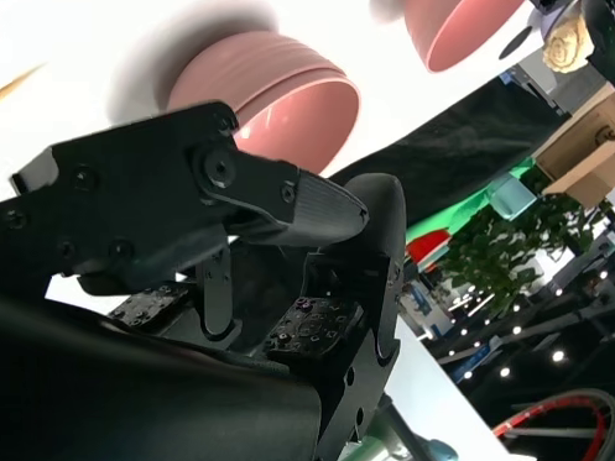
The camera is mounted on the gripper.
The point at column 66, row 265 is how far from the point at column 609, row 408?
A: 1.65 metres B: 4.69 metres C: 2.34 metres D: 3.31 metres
B

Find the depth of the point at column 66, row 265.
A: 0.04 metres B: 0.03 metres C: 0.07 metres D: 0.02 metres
C

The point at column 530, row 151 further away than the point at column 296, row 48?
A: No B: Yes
B

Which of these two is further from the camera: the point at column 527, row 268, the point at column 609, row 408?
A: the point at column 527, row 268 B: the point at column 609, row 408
B

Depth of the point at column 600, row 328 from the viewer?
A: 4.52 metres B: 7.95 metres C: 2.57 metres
A

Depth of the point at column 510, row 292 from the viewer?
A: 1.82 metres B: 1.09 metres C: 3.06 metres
C

